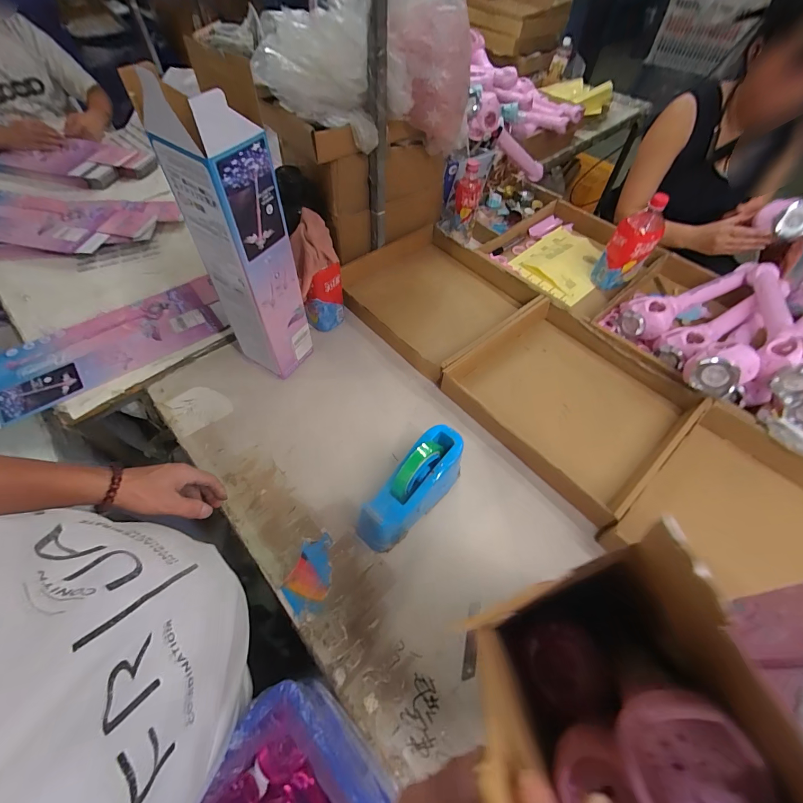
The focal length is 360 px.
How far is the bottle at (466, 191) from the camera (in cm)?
91.9
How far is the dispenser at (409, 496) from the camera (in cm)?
55.9
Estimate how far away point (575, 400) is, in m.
0.683
